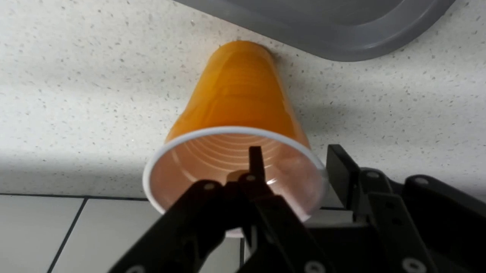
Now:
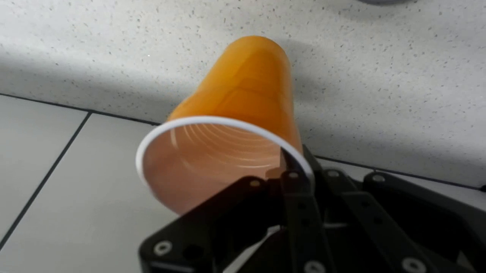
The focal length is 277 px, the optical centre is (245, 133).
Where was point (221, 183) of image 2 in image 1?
out of view
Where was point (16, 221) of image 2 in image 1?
out of view
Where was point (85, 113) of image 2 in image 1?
[82, 199]
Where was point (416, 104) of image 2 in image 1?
[427, 145]
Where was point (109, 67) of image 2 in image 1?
[96, 156]
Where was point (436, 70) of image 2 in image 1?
[441, 110]
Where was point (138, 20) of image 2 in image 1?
[115, 111]
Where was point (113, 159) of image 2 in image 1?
[112, 248]
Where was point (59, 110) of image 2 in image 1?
[55, 202]
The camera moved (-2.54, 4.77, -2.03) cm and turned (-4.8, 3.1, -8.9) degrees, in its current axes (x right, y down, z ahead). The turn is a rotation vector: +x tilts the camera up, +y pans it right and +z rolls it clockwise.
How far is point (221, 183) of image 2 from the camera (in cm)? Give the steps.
Same point in image 1: out of view, so can't triangulate
Depth by eye ≈ 18.8 cm
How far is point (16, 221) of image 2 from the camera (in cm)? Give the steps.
Same point in image 1: out of view, so can't triangulate
Depth by eye ≈ 27.3 cm
